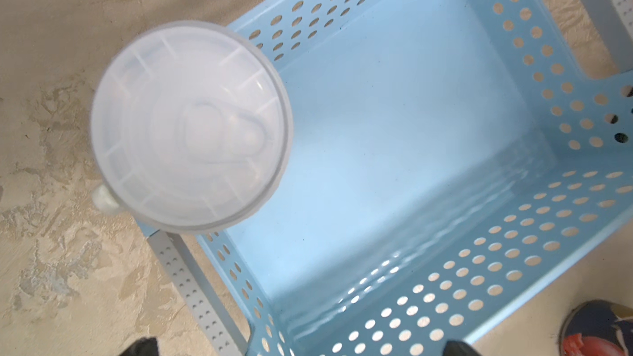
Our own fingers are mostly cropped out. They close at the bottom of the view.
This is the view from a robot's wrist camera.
Measure the gap from the fingertips to the basket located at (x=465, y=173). ~0.216 m
For alignment with the dark can, what lateral step should the arm take? 0.244 m to the right
how much further does the gripper need to advance to be level with the dark can ~0.086 m
